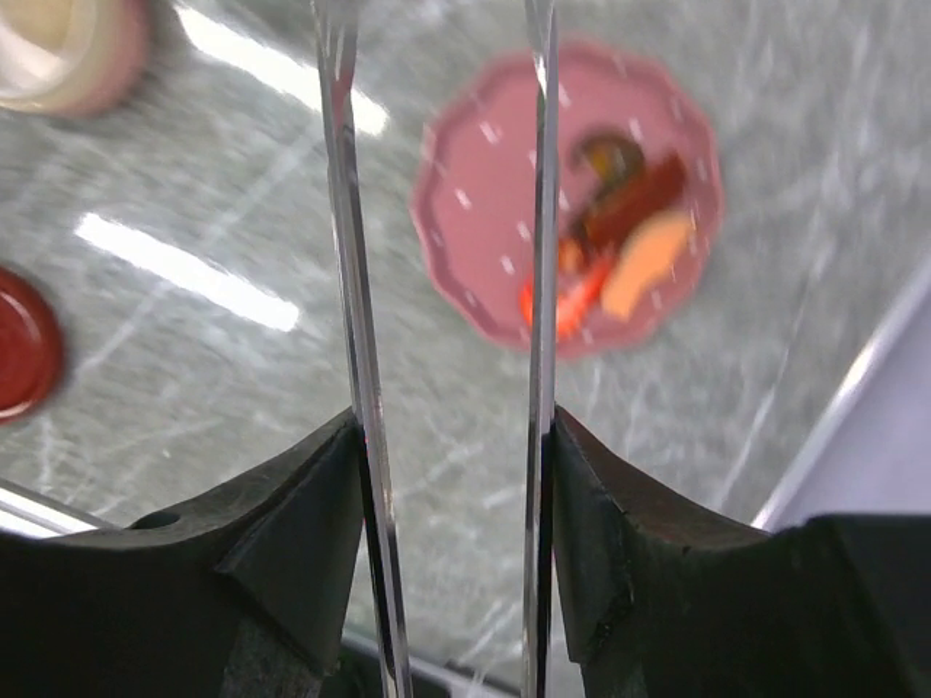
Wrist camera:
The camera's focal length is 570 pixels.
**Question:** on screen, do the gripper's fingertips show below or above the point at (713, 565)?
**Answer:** above

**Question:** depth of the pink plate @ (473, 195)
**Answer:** 37 cm

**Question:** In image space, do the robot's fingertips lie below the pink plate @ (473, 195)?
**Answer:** yes

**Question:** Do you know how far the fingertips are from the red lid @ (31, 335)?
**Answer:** 39 cm

